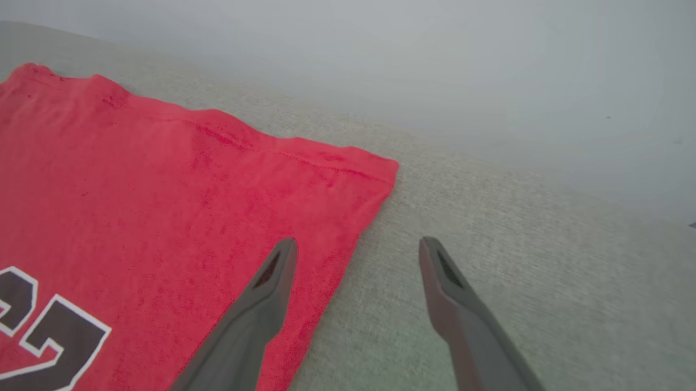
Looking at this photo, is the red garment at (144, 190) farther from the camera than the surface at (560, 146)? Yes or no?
no
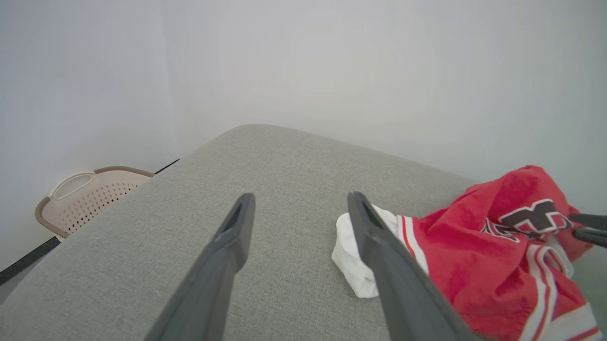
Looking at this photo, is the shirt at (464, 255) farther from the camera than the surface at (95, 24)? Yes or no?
no
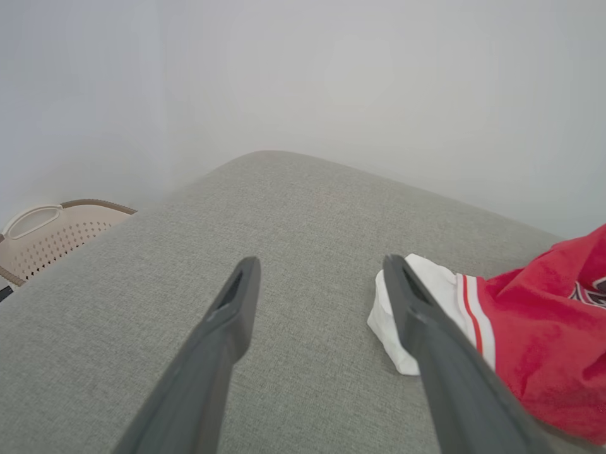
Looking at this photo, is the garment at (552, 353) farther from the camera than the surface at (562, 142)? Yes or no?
no
